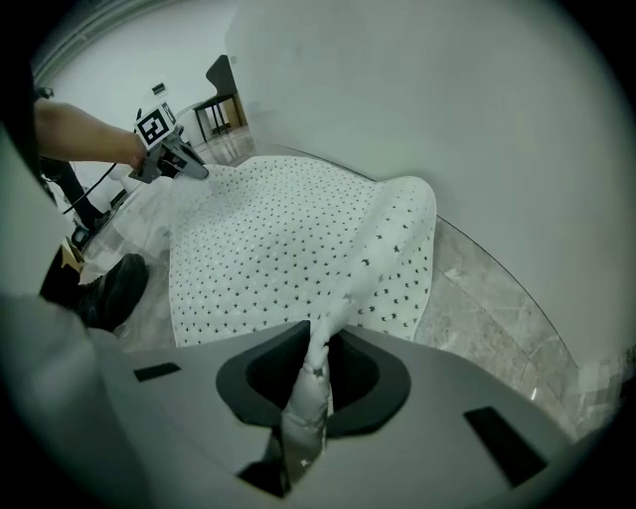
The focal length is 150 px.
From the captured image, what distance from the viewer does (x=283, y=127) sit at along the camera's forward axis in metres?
0.395

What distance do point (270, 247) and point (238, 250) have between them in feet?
0.167

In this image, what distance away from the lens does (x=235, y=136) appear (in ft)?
3.007

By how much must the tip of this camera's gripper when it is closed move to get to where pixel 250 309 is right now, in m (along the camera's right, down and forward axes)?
(-0.067, 0.011, 0.042)

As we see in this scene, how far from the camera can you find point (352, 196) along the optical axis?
0.242 meters

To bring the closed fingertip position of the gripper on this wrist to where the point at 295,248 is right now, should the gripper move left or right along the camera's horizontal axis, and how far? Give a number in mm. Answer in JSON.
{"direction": "left", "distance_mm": 24}

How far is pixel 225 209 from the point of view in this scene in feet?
0.891

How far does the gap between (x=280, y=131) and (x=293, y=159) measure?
0.629ft

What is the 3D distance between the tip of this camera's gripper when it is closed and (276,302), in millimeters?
60

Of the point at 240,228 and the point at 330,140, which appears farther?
the point at 330,140

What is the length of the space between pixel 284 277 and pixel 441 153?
249mm

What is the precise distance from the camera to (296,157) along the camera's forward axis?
1.178 feet

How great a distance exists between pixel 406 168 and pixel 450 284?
174mm

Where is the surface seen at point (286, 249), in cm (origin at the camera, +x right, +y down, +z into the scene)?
(-4.3, -0.2, 19.3)

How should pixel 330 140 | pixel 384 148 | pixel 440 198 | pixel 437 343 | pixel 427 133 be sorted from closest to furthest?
pixel 437 343 → pixel 427 133 → pixel 440 198 → pixel 384 148 → pixel 330 140

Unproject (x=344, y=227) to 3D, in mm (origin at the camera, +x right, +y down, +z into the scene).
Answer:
(34, -32, 203)

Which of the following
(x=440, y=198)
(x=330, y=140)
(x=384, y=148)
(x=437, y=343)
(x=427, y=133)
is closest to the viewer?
(x=437, y=343)

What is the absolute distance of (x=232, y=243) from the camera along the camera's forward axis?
21.1 centimetres

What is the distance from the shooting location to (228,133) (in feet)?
4.055

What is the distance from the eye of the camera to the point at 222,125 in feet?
5.474

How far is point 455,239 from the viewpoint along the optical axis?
0.168m

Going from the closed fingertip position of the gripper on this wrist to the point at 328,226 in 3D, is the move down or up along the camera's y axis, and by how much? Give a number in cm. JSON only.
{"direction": "up", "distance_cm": 8.7}

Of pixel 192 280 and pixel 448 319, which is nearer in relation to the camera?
pixel 448 319

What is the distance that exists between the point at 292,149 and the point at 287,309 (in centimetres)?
50.2

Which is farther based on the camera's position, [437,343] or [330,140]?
[330,140]

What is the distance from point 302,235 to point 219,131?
2.675 metres

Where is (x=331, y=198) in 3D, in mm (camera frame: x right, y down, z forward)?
(20, -88, 245)
